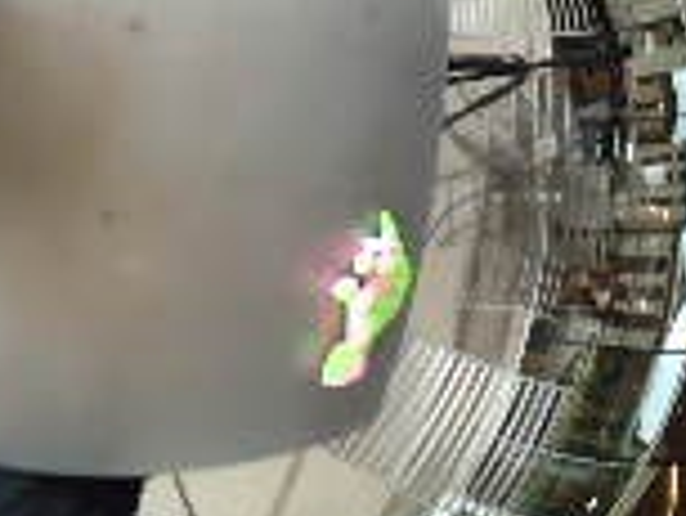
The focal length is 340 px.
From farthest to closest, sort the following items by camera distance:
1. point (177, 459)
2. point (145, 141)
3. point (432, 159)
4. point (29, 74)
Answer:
1. point (432, 159)
2. point (177, 459)
3. point (145, 141)
4. point (29, 74)

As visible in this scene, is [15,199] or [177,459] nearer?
[15,199]

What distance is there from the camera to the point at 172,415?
1.386 ft

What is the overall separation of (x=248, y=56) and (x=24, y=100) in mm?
280

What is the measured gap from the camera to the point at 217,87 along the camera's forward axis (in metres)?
0.351

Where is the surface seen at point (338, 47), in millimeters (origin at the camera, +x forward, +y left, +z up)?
(483, -8, 335)

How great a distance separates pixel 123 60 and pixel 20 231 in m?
0.213

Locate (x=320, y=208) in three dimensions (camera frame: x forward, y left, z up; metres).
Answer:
(0.525, 0.033, 0.075)

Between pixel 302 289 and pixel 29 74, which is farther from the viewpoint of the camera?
pixel 302 289

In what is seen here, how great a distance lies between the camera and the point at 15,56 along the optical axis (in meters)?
0.178

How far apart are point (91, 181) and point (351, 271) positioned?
0.437 metres

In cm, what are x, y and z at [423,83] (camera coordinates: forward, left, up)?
(67.7, -19.2, 36.2)

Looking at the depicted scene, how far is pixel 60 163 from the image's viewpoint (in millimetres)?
247

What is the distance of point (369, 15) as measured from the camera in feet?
1.710

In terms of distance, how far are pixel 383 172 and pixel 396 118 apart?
0.113 meters

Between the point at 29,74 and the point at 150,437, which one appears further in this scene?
the point at 150,437

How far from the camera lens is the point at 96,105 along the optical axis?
0.839ft

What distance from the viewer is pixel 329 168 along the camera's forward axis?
0.521 meters

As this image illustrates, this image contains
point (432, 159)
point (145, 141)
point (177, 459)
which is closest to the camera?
point (145, 141)

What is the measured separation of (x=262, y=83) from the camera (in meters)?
0.397

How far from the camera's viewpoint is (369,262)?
614 millimetres

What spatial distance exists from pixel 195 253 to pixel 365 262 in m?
0.310

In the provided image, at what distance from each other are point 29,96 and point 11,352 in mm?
276
